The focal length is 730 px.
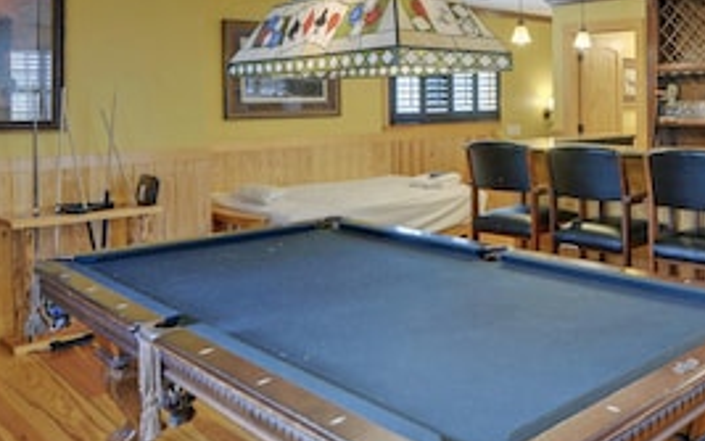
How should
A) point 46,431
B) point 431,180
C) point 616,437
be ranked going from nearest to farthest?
point 616,437 → point 46,431 → point 431,180

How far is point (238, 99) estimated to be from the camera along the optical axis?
631 cm

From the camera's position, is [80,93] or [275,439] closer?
[275,439]

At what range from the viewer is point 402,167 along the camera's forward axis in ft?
23.7

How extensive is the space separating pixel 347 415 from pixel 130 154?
13.4ft

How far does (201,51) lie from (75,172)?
110 centimetres

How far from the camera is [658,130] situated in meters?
5.80

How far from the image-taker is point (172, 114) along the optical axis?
17.3 ft

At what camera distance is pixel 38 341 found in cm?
465

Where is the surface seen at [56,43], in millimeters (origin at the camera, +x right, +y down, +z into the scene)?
(-1691, -1092, 4812)

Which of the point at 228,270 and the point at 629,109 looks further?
the point at 629,109

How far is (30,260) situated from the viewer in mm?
4820

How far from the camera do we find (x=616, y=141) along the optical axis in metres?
6.30

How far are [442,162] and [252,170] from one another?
1999mm

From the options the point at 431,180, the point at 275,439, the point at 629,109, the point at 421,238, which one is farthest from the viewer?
the point at 629,109

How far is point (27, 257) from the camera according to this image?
478cm

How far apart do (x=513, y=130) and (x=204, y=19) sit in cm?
384

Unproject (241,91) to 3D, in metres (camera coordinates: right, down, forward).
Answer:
(-0.85, -1.09, 6.31)

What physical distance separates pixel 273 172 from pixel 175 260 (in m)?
3.60

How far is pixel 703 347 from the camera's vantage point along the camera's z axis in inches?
63.4

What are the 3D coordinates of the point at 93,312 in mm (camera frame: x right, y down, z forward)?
(-690, 239, 2377)

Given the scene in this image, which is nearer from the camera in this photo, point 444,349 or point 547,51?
point 444,349

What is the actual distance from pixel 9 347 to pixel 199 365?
325cm
